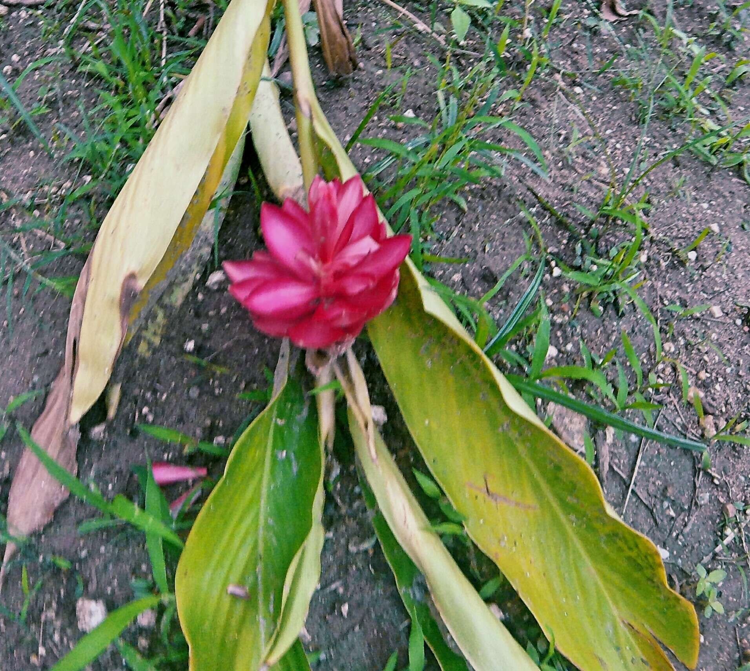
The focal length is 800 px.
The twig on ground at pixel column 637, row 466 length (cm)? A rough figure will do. Roughly 6 centimeters at its longest.
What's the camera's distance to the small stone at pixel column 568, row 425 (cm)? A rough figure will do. Maybe 40 centimeters.
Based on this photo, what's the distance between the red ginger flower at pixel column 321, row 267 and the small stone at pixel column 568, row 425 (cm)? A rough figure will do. I get 16 centimeters.
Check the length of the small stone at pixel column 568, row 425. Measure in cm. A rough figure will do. It's about 3 centimeters long.
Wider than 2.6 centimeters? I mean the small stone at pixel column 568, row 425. no
